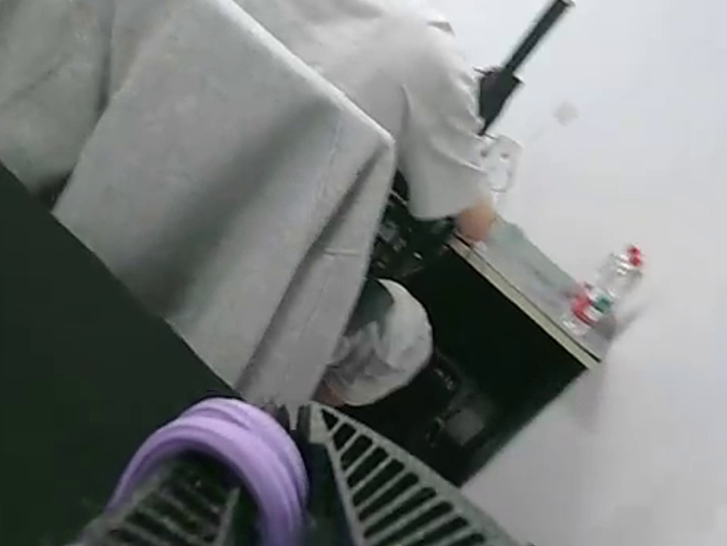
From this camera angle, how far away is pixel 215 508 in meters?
0.100

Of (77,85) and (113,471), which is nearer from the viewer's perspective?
(113,471)

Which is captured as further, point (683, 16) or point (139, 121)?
point (683, 16)

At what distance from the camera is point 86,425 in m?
0.459

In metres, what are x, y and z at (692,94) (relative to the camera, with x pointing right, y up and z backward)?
(0.742, 0.401, -1.657)

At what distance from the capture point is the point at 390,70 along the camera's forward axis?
83.2 centimetres

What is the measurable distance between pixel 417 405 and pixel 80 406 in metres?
1.132

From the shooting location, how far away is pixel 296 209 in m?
0.690

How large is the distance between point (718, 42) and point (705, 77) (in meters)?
0.080

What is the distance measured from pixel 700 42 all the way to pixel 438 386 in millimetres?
977

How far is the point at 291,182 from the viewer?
0.697 m

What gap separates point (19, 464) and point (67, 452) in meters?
0.031

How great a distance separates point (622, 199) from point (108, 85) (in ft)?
4.269

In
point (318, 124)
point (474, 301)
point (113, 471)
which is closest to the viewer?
point (113, 471)

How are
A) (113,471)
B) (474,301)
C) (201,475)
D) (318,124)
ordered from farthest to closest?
(474,301), (318,124), (113,471), (201,475)

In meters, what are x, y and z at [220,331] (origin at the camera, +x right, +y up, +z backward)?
(-0.140, -0.058, -0.700)

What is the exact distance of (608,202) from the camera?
173.5 cm

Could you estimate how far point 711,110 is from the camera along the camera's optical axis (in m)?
1.624

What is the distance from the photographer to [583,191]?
70.10 inches

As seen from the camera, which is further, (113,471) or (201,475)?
(113,471)

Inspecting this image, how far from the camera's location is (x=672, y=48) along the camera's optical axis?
169.7 centimetres

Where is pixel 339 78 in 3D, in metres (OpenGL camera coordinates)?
(-0.027, 0.221, -0.829)

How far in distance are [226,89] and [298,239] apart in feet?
0.513
